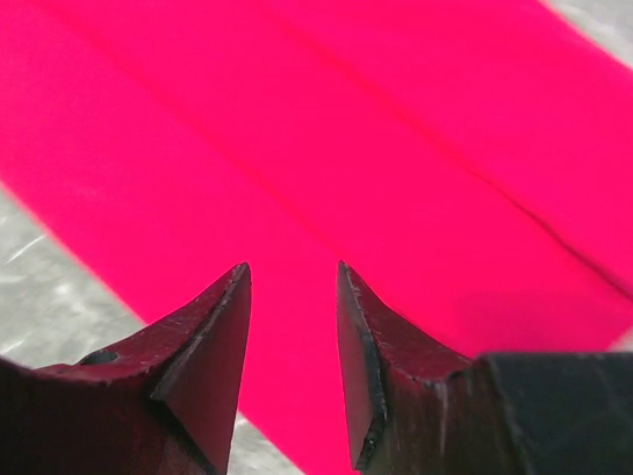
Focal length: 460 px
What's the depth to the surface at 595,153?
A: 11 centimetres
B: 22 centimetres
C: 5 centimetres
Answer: B
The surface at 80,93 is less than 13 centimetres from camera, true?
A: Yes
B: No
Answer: B
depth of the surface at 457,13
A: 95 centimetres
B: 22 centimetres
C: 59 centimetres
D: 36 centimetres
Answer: B
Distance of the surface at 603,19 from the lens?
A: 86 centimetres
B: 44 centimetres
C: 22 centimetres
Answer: C
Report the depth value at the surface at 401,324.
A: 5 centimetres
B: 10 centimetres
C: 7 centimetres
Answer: B
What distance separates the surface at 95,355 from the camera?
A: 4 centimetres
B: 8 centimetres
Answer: B
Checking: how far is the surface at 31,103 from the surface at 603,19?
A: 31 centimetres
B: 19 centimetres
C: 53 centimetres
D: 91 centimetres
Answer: A
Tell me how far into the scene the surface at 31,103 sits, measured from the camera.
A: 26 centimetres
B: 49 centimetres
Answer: A
